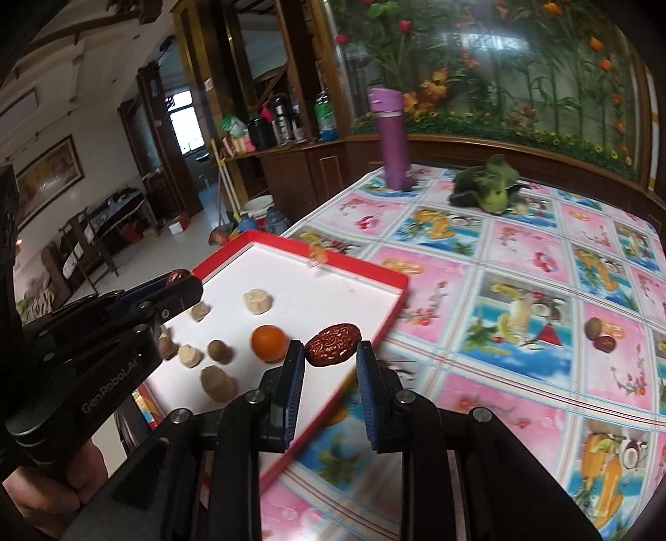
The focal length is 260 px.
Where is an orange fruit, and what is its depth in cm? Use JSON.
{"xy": [269, 342], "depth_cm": 20.3}
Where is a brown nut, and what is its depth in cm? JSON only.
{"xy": [221, 353], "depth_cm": 21.4}
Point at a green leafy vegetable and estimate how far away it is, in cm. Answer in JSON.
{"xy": [487, 187], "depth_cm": 33.0}
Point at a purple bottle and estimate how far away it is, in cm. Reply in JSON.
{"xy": [392, 137], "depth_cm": 42.7}
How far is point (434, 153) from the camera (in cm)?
105.8
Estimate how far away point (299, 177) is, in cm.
144.8
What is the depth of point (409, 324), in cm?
23.2
